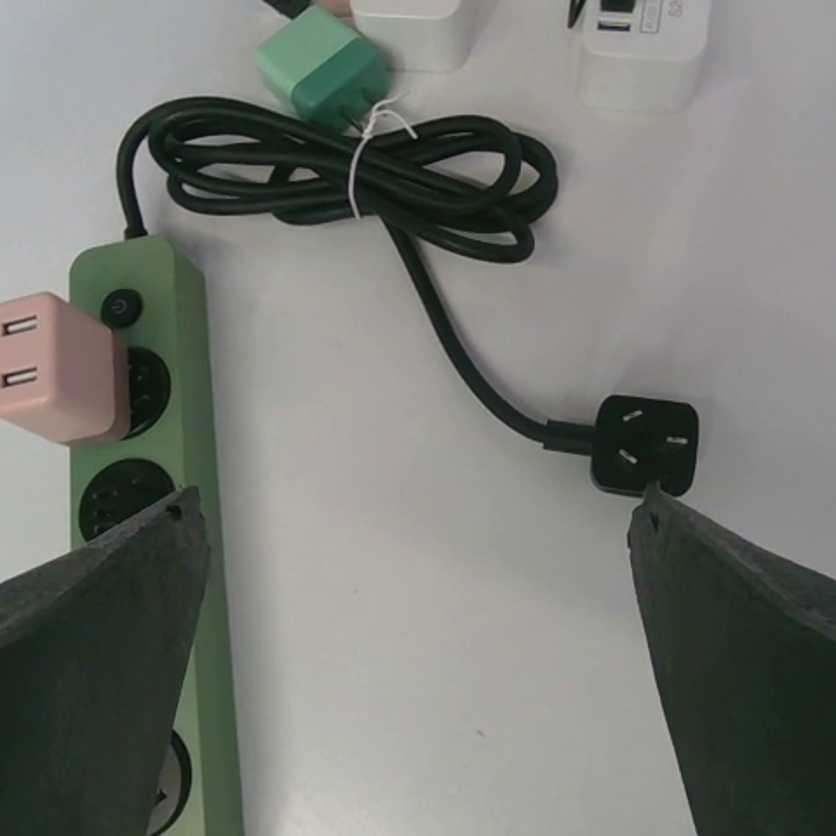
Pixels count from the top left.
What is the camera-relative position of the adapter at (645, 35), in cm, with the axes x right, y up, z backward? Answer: (8.6, 15.1, -29.4)
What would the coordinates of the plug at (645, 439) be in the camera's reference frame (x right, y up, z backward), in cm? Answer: (7.4, -0.7, -25.5)
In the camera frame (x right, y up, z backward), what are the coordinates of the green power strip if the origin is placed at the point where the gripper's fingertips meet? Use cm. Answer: (-11.3, 7.7, -14.6)
